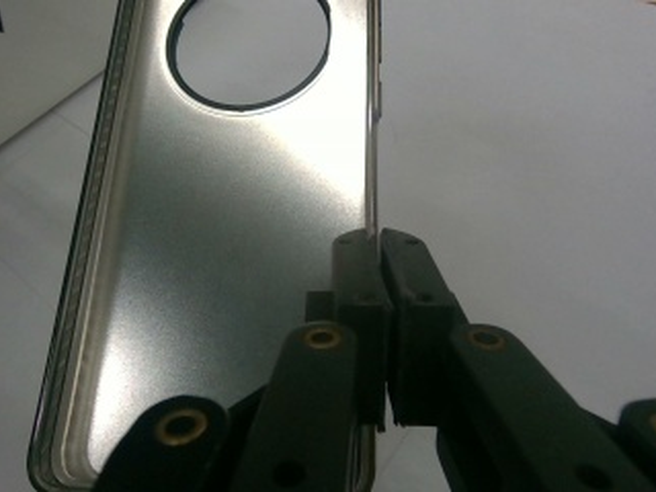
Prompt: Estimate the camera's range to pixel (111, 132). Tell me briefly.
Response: Close to 11.1 centimeters.

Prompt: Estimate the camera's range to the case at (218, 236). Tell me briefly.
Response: Close to 10.1 centimeters.

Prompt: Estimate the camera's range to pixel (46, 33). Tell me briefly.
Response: Close to 28.8 centimeters.

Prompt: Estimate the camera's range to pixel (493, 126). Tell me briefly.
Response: Close to 26.8 centimeters.

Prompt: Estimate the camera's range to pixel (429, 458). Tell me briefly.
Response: Close to 18.4 centimeters.

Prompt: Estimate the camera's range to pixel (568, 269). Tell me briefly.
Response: Close to 21.6 centimeters.

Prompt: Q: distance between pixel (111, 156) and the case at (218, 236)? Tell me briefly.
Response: About 3.5 centimeters apart.

